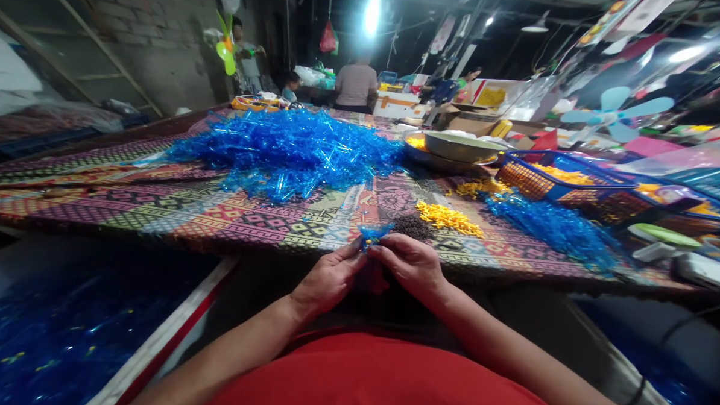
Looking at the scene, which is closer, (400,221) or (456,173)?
(400,221)

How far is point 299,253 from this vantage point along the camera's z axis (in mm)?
341

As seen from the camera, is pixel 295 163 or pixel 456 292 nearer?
pixel 456 292

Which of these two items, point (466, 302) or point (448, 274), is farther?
point (448, 274)

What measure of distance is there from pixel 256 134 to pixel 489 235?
0.70 metres

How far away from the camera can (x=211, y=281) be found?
14.48 inches

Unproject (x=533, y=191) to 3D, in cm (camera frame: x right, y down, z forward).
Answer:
(51.5, -4.3, 62.6)

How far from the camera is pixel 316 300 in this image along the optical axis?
227mm

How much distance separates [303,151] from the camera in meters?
0.53

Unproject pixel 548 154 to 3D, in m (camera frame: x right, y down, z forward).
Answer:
(0.648, -0.225, 0.724)

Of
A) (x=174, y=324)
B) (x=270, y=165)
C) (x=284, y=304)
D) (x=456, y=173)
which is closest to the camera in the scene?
(x=284, y=304)

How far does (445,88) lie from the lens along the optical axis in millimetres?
992

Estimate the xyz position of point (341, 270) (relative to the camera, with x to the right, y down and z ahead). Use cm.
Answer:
(-2.5, 11.4, 24.6)

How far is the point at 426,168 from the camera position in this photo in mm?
743

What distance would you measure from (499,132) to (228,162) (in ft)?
4.44

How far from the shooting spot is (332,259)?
26.1 centimetres

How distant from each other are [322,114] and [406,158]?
0.36 metres

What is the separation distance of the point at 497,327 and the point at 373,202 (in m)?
0.34

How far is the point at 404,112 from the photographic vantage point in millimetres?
2186

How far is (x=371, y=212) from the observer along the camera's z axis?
1.518 feet

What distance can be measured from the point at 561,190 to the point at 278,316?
75.0cm

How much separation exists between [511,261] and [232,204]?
605 millimetres

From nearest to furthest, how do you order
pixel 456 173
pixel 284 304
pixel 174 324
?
pixel 284 304, pixel 174 324, pixel 456 173
